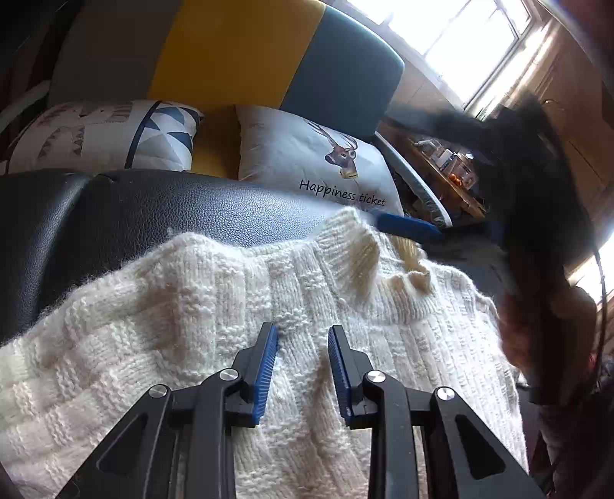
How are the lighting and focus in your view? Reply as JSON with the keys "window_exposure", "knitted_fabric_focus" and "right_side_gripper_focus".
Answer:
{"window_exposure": "overexposed", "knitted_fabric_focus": "fairly sharp", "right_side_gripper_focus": "blurry"}
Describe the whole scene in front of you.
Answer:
A cream, textured knitted garment or cloth is spread out in front of my gripper, over black leather-like furniture. Behind it are two decorated pillows and a padded panel in grey, mustard and blue, with a bright window at the upper right. Another dark gripper with a blue tip is reaching in from the right, with a hand behind it.
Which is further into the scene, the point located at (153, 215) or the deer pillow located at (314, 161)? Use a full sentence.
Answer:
Of the two, the point located at (153, 215) and the deer pillow located at (314, 161), the farther is the deer pillow.
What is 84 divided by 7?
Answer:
It's 12.
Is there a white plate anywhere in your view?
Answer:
No, there isn't.
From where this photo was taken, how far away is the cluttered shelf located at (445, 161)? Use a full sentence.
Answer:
The camera's distance to the cluttered shelf located at (445, 161) comes out to 38.5 inches.
